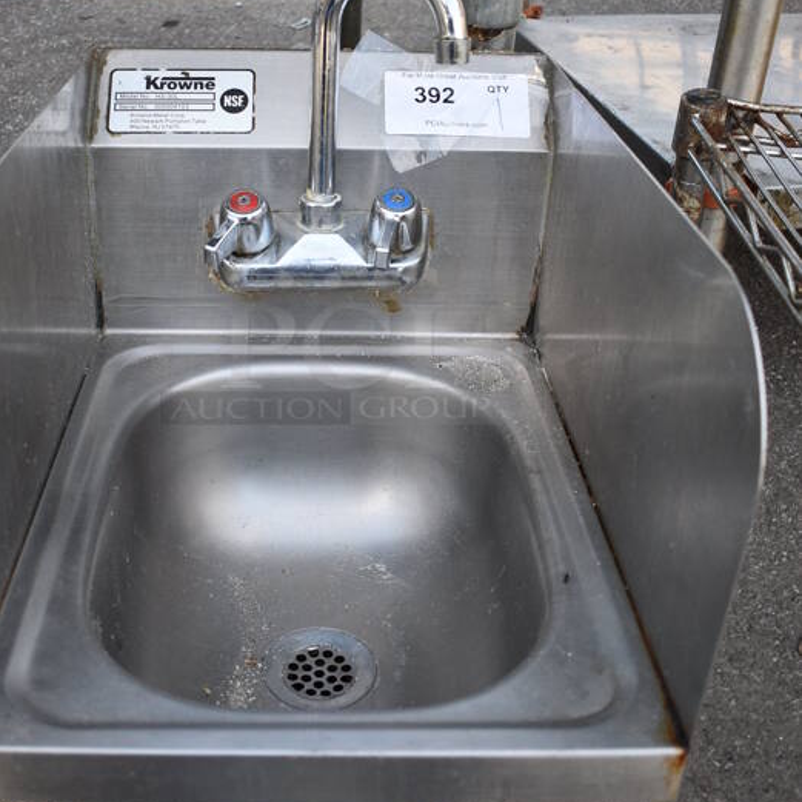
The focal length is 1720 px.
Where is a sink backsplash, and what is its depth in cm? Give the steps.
Pixel: (274, 167)
Edges: (94, 194), (542, 217)
Size in pixels = √((542 - 94)² + (217 - 194)²) = 449 px
Real size ≈ 30.7 cm
Distance from the camera = focal length × real size / size in pixels = 1720 × 30.7 / 449 = 117.6 cm
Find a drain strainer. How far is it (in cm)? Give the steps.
Pixel: (320, 668)
Edges: (268, 668), (376, 668)
Size in pixels = 376 - 268 = 108 px
Real size ≈ 7.0 cm
Distance from the camera = focal length × real size / size in pixels = 1720 × 7.0 / 108 = 111.5 cm
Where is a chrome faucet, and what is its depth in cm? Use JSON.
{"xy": [322, 208], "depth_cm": 111.9}
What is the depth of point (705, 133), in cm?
124.2
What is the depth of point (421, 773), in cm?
89.6
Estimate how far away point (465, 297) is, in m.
1.208
